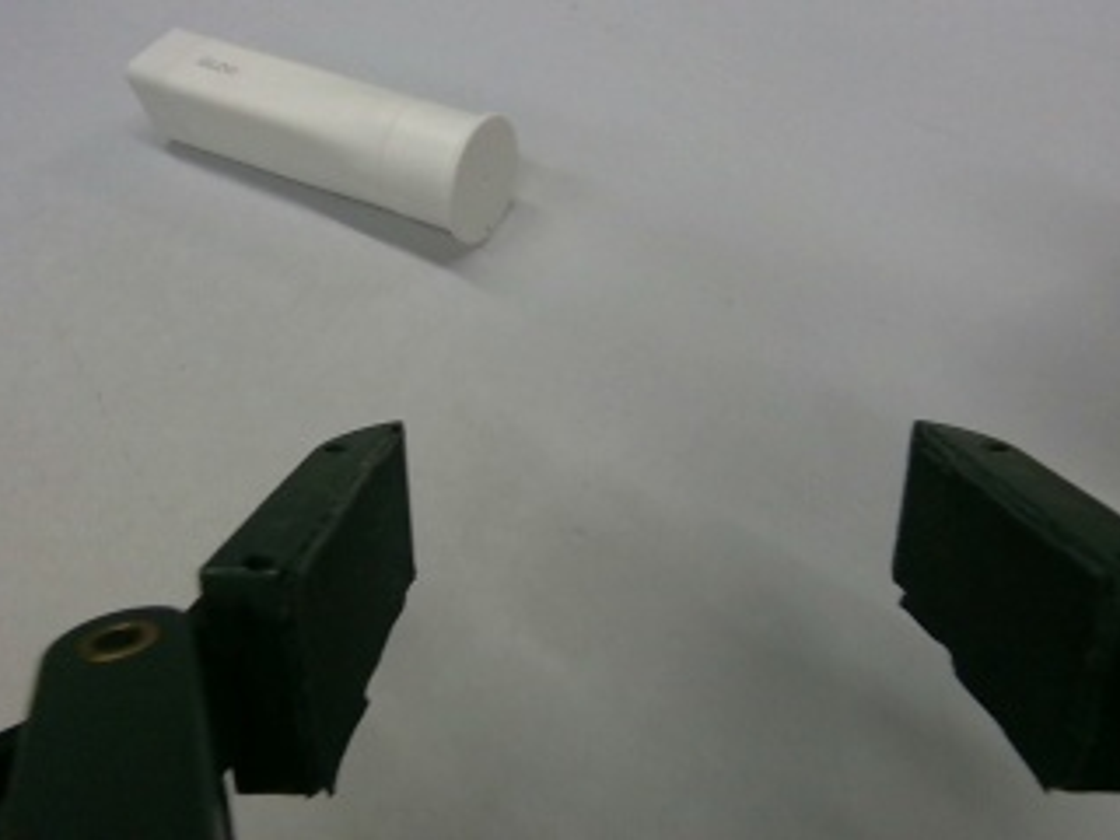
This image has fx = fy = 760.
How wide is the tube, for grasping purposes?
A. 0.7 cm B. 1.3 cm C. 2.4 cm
C.
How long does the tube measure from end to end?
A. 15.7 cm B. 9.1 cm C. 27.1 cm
B.
